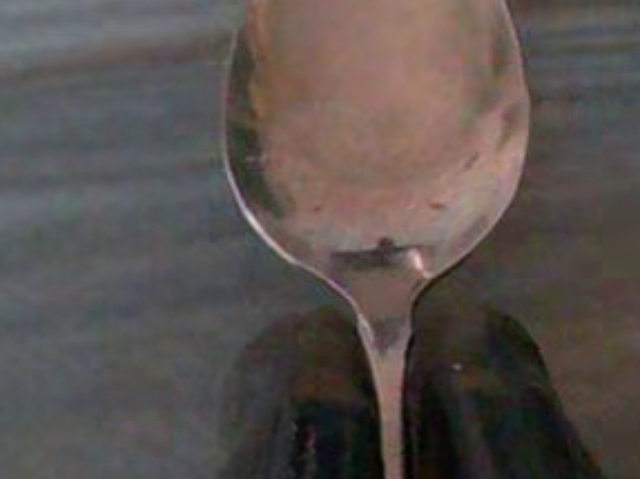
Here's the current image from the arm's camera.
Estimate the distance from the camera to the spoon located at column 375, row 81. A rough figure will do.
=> 12 centimetres
